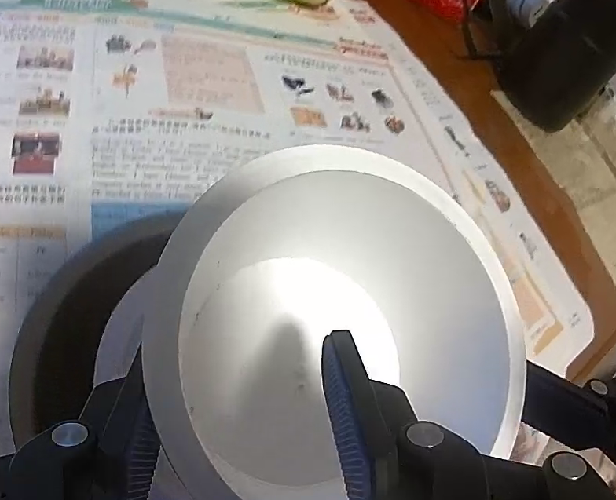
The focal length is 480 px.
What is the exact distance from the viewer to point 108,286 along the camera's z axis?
0.520 feet

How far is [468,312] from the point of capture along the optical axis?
14.6cm

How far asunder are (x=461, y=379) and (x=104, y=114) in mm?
218

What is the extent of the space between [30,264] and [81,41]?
0.158 m

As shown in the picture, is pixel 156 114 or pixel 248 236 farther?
pixel 156 114

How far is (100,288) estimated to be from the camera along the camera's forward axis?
15.6 centimetres

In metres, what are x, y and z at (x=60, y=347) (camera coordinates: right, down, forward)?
(-0.079, 0.033, 0.140)

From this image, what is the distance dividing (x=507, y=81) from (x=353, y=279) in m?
0.422

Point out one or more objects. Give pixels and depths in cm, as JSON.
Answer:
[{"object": "spread newspaper", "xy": [138, 89], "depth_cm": 25.7}, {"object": "black flask", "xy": [594, 18], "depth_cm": 37.7}, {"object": "silver bowl", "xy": [243, 393], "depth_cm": 13.5}, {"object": "plate", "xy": [75, 301], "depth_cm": 14.9}]

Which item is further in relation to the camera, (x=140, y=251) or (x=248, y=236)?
(x=140, y=251)

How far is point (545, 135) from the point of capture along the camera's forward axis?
478 millimetres

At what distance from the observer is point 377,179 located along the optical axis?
0.442 ft

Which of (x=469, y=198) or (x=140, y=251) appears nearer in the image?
(x=140, y=251)

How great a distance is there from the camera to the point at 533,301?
1.054 feet

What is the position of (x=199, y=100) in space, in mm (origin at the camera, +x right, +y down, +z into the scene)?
(-63, -89, 272)

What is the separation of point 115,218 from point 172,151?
0.052m

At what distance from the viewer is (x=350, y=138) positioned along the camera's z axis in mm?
316

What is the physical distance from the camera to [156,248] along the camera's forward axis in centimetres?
17.4
